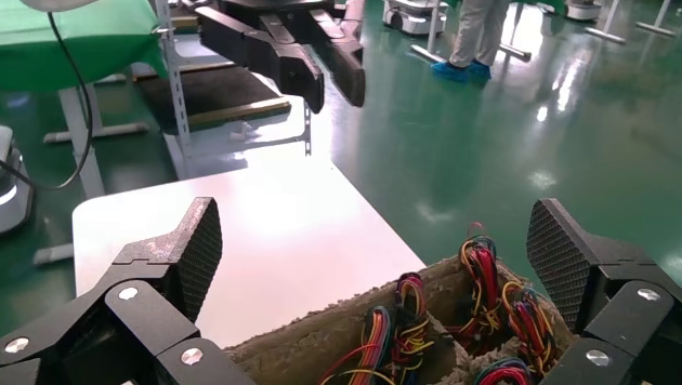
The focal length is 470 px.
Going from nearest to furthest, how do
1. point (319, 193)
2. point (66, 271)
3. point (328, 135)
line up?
point (319, 193), point (66, 271), point (328, 135)

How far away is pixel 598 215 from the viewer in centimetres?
219.5

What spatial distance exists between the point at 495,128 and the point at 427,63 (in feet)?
3.711

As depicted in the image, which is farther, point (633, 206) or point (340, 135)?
point (340, 135)

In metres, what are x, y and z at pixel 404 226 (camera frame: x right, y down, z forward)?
(0.274, 0.147, 2.055)

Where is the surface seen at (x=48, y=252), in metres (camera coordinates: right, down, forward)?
(-1.081, 0.221, 1.740)

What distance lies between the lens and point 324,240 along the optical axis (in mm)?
936

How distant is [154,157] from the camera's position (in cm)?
235.2

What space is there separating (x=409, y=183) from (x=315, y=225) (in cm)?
142.5

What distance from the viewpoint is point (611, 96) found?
3.351 metres

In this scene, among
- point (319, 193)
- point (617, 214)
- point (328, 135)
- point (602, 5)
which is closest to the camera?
point (319, 193)

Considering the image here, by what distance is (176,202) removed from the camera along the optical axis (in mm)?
1018

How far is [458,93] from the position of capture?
3282 mm

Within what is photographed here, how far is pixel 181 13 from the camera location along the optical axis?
177.6 cm

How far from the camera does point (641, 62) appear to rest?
403.5 cm

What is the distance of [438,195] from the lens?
2266mm

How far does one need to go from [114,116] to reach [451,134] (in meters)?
1.956

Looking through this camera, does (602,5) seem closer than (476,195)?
No

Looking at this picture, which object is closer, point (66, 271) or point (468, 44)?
point (66, 271)

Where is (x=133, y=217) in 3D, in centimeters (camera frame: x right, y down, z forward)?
(-42.5, 5.2, 96.9)

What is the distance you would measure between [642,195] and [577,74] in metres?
1.684

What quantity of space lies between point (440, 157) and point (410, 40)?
2056 millimetres

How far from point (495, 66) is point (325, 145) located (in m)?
1.935
